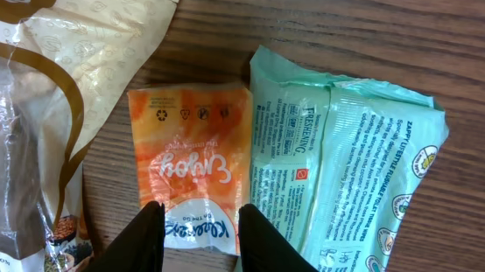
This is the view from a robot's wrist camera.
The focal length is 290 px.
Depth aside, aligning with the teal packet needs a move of 5.5 centimetres to the right and 2.0 centimetres up.
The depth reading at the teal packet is 10.7 centimetres.
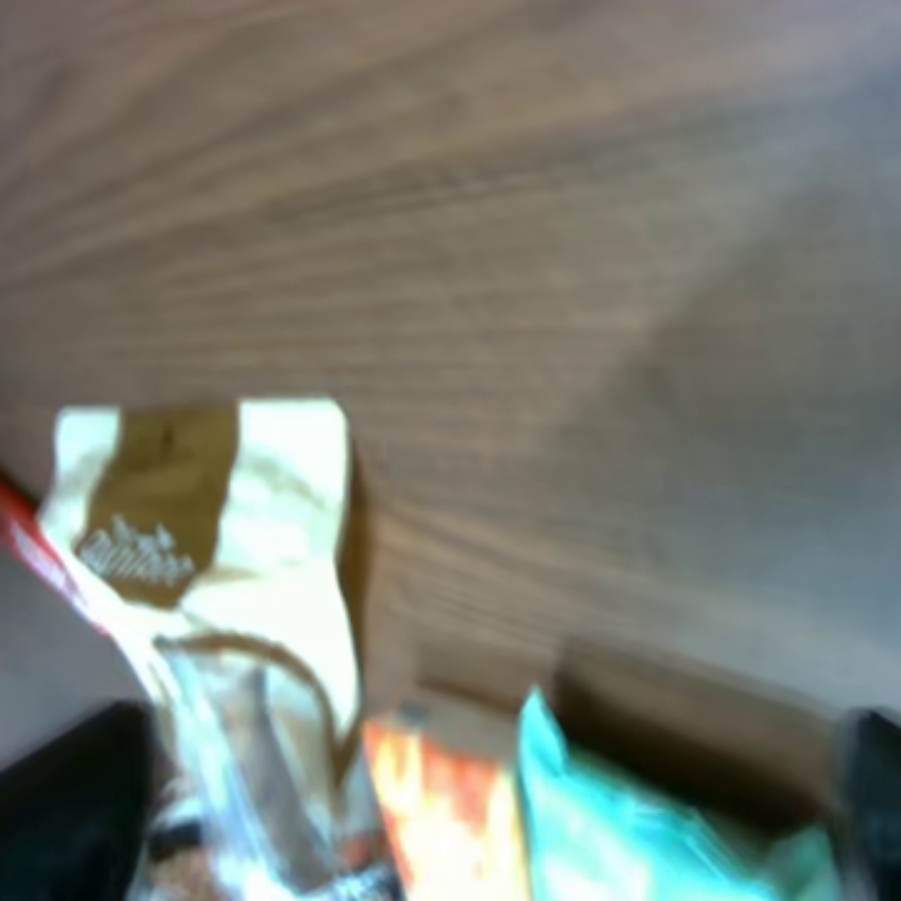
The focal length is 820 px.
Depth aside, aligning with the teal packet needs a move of 2.6 centimetres to the right and 8.0 centimetres down.
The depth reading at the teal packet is 17.4 centimetres.
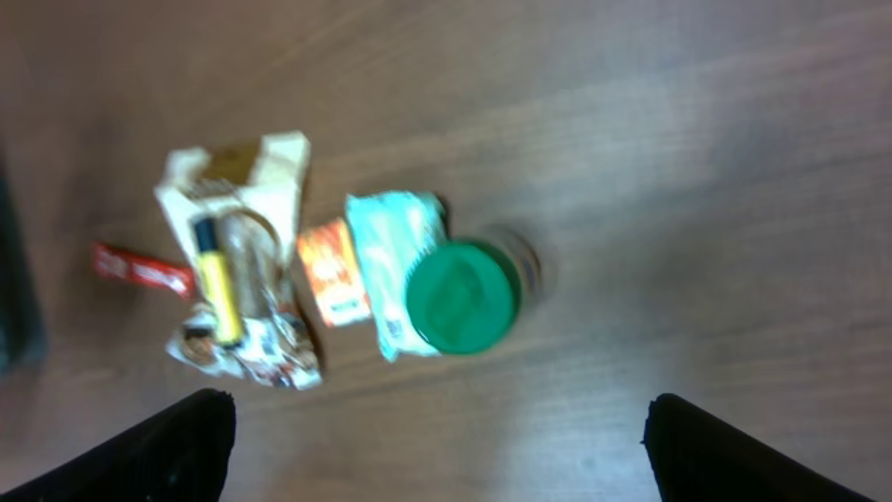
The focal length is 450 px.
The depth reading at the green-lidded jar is 25.0 centimetres.
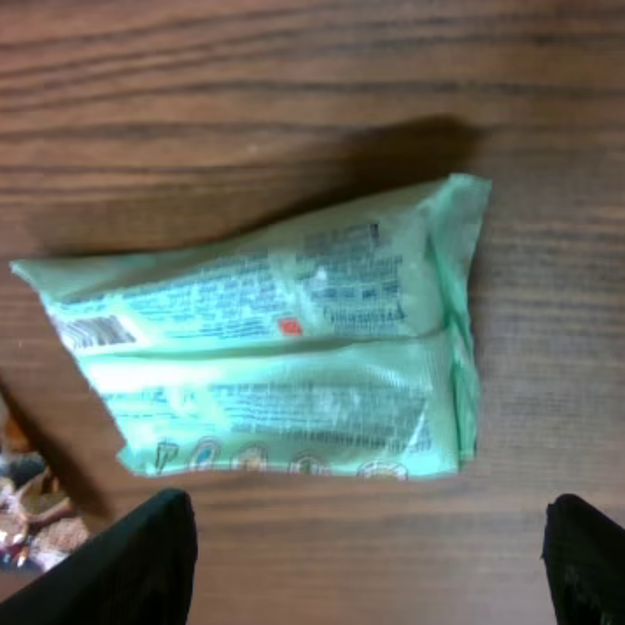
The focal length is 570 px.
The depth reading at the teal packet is 14.0 centimetres.
